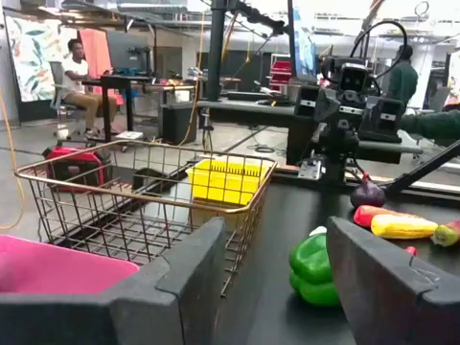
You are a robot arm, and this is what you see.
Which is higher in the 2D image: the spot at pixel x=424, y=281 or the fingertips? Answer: the fingertips
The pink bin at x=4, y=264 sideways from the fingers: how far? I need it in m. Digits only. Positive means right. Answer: -0.273
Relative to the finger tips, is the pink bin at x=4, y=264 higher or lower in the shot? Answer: lower
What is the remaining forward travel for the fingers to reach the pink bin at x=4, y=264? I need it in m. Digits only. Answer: 0.179
